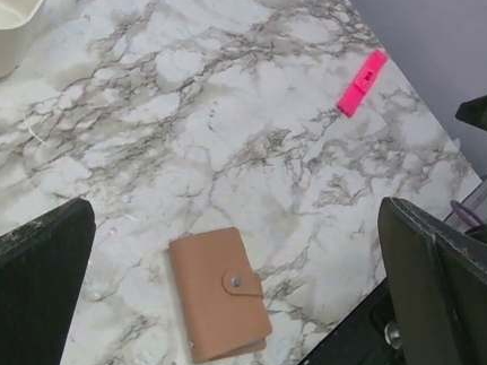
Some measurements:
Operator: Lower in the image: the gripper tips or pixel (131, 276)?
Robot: pixel (131, 276)
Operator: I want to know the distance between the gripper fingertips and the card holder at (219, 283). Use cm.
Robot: 30.9
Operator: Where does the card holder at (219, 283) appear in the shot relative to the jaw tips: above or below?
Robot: below
